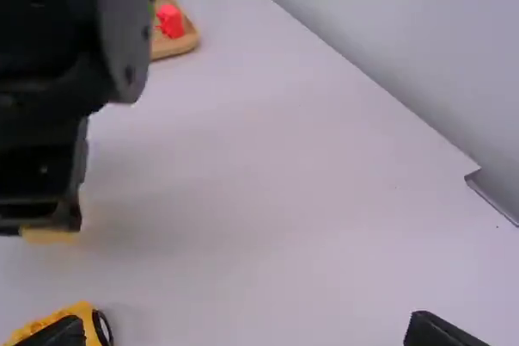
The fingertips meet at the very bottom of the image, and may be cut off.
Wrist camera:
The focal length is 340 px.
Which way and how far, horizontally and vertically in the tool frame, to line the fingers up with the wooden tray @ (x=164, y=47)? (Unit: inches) left: 4.3 inches, up: 2.8 inches
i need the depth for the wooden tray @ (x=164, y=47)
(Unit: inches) roughly 17.5 inches
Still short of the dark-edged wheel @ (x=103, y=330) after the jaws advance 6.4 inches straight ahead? nope
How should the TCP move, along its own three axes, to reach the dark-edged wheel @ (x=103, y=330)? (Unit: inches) left: 3.7 inches, down: 3.6 inches, forward: 3.6 inches
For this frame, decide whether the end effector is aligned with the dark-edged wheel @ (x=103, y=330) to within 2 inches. nope
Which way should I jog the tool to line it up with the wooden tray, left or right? left
